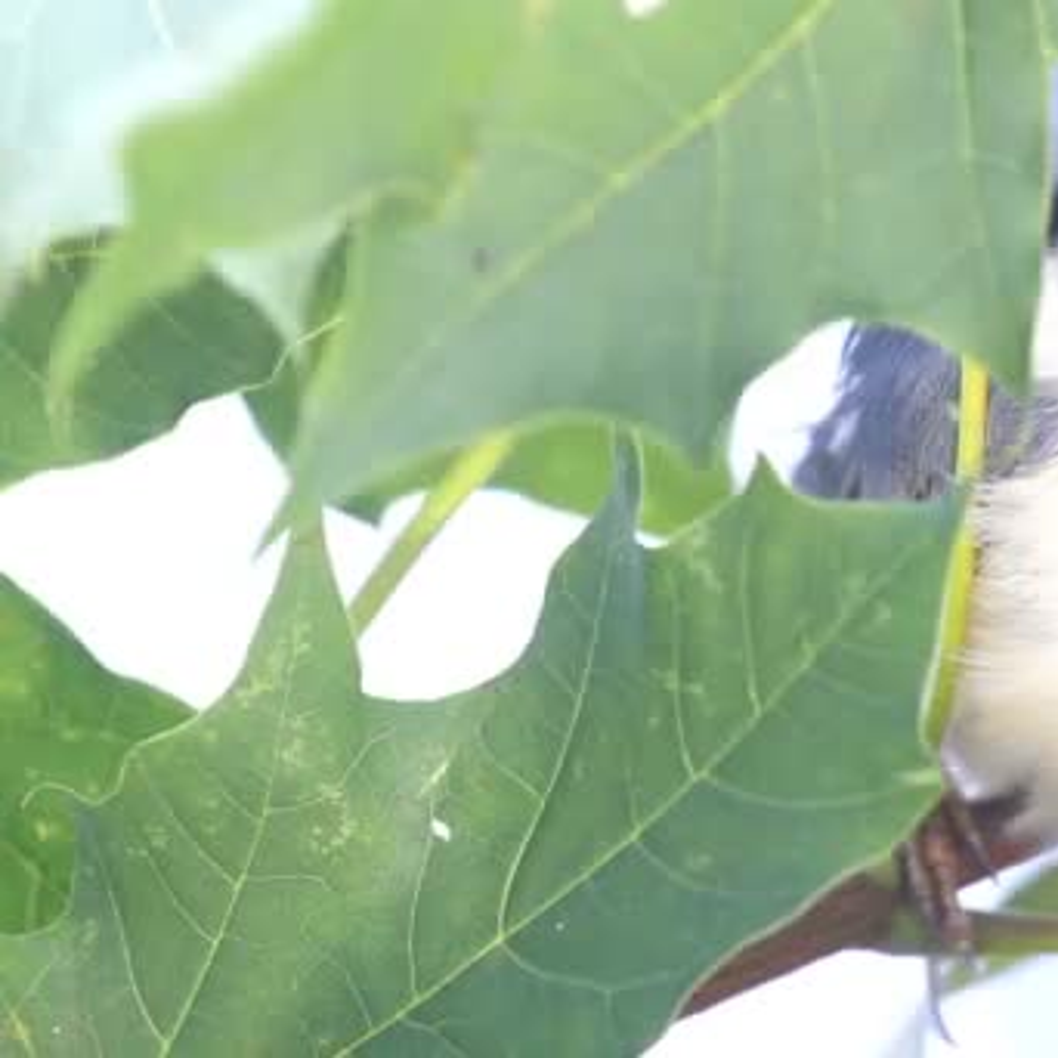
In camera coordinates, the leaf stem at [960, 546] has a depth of 33.0 centimetres.
